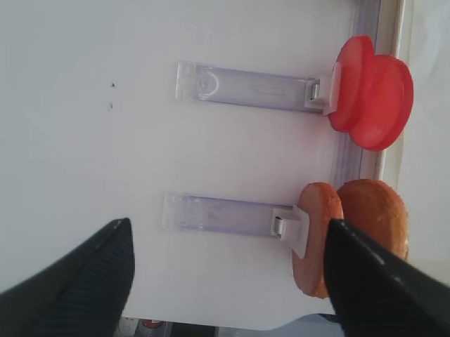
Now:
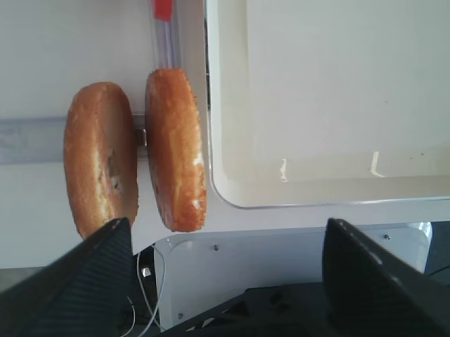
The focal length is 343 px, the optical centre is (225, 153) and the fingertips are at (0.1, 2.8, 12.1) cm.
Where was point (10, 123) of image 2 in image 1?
[220, 201]
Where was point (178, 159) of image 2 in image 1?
[396, 238]
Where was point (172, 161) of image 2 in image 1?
[390, 238]
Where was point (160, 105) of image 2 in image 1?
[376, 201]
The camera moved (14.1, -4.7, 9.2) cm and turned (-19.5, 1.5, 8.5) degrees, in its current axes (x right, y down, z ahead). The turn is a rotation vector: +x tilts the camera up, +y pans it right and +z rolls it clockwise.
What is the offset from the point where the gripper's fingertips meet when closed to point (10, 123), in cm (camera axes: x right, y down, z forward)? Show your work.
Same point in image 1: (220, 201)
Lens distortion: small
With the camera's turn undone = (220, 201) rotated by (19.5, -1.5, -8.5) degrees = (209, 84)
Disparity in x = 209 - 10 = 199 px
Pixels from centre = 209 - 225 = -16 px
Depth = (focal length · move right - pixels from centre · move ahead) / disparity = (343 · 14.1 - (-16) · 9.2) / 199 = (4836.3 - (-147.2)) / 199 = 4983.5 / 199 = 25.0 cm
Right of the camera ≈ -15.5 cm
Down from the camera ≈ -2.1 cm
From the fingertips = (right, down, depth) - fingertips = (-15.5, -2.1, 25.0) - (0.1, 2.8, 12.1) = (-15.6, -4.9, 12.9) cm
Between the fingers? no
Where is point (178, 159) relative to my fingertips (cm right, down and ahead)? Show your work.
Same point in image 1: (396, 238)
Lens distortion: small
With the camera's turn undone = (396, 238) rotated by (19.5, -1.5, -8.5) degrees = (385, 95)
Disparity in x = 385 - 178 = 207 px
Pixels from centre = 385 - 225 = 160 px
Depth = (focal length · move right - pixels from centre · move ahead) / disparity = (343 · 14.1 - 160 · 9.2) / 207 = (4836.3 - 1472) / 207 = 3364.3 / 207 = 16.3 cm
Right of the camera = (x - centre x) · depth / focal length = (178 - 225) · 16.3 / 343 = -2.2 cm
Down from the camera = (y - centre y) · depth / focal length = (159 - 153) · 16.3 / 343 = 0.3 cm
From the fingertips = (right, down, depth) - fingertips = (-2.2, 0.3, 16.3) - (0.1, 2.8, 12.1) = (-2.3, -2.5, 4.2) cm
Between the fingers? no
